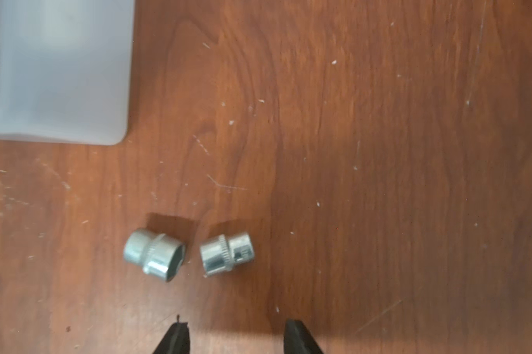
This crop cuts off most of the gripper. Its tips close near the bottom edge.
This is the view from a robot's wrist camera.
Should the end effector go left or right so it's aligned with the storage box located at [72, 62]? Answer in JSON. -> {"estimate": "left"}
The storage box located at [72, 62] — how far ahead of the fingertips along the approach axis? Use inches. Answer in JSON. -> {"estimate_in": 1.1}
